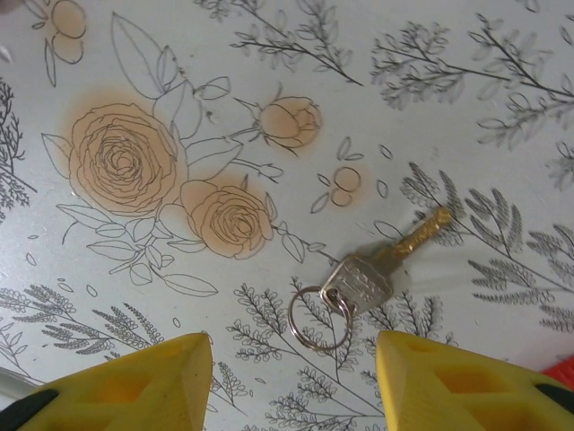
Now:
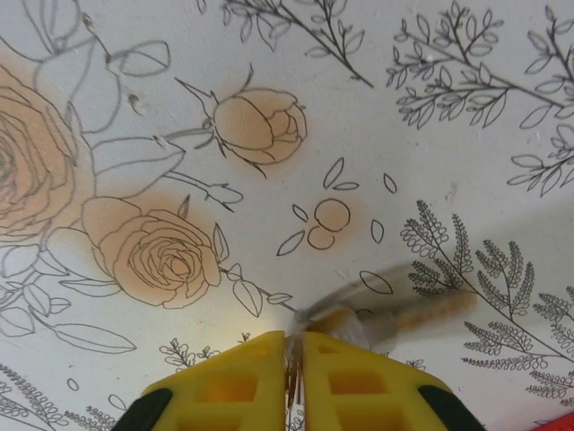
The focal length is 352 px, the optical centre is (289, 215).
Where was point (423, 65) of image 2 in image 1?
[396, 66]
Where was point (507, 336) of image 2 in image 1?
[509, 272]
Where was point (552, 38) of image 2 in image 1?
[488, 33]
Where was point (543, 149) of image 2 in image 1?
[502, 113]
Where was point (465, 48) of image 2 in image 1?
[424, 50]
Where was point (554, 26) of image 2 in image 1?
[487, 25]
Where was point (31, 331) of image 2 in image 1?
[150, 281]
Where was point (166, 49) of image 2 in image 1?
[227, 81]
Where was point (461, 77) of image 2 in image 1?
[425, 70]
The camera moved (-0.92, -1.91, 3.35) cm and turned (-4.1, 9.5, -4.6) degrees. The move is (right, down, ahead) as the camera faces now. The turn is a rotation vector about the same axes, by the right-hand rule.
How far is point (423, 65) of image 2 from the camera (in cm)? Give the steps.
Same point in image 1: (396, 66)
Lens distortion: small
Corrected for the turn = (396, 66) rotated by (4.1, -9.5, 4.6) degrees = (350, 49)
Shift in x = 350 - 423 = -73 px
Pixels from centre = 350 - 289 = 61 px
Depth = (focal length × move right - pixels from centre × move ahead) / shift = (352 × (-0.92) - 61 × 3.35) / (-73) = (-323.84 - 204.35) / (-73) = -528.19 / (-73) = 7.2 cm
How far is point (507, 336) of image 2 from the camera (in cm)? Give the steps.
Same point in image 1: (509, 272)
Lens distortion: small
Corrected for the turn = (509, 272) rotated by (4.1, -9.5, 4.6) degrees = (430, 256)
Shift in y = 256 - 336 = -80 px
Pixels from centre = 256 - 215 = 41 px
Depth = (focal length × move down - pixels from centre × move ahead) / shift = (352 × (-1.91) - 41 × 3.35) / (-80) = (-672.32 - 137.35) / (-80) = -809.67 / (-80) = 10.1 cm
